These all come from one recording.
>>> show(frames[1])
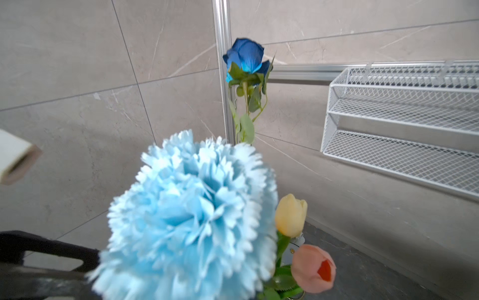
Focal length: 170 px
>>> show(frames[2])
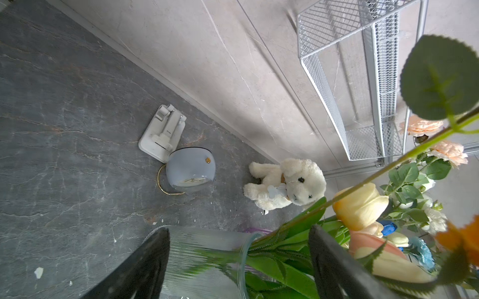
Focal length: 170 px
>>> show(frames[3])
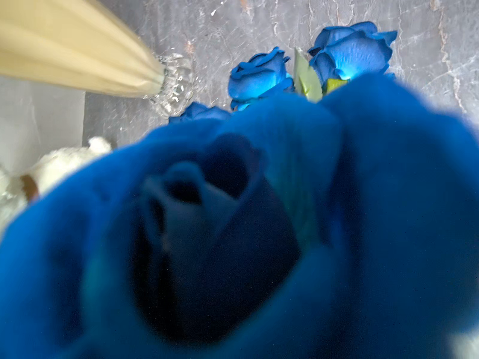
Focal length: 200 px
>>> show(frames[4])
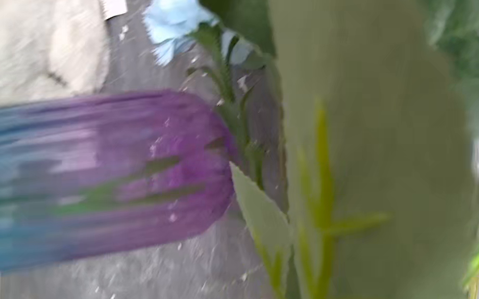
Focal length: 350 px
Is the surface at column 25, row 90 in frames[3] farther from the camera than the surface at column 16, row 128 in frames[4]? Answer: yes
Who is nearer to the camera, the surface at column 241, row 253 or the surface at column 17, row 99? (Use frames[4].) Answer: the surface at column 241, row 253
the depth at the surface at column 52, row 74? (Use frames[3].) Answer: 0.197m
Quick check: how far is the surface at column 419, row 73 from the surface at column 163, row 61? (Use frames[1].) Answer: 0.506m
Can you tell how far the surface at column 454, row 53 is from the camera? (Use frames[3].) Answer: 0.141m
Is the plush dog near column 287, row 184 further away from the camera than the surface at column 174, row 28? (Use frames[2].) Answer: yes
